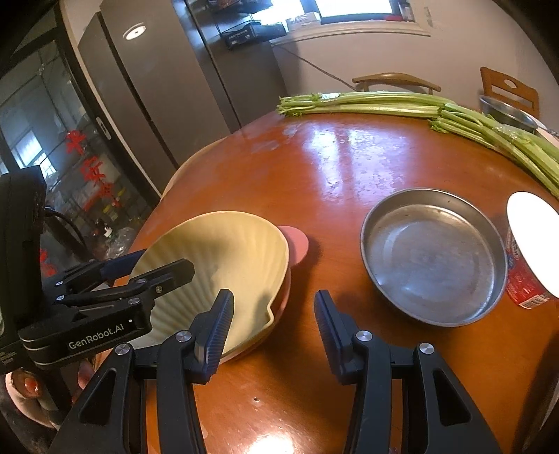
The range from the camera to the pink dish @ (297,244) is 6.5 inches.
The cream plate @ (223,258) and the surface at (277,305) differ in depth, and the closer of them is the surface at (277,305).
Seen from the camera, of the round metal pan @ (433,254) and the surface at (131,280) the further one is the round metal pan @ (433,254).
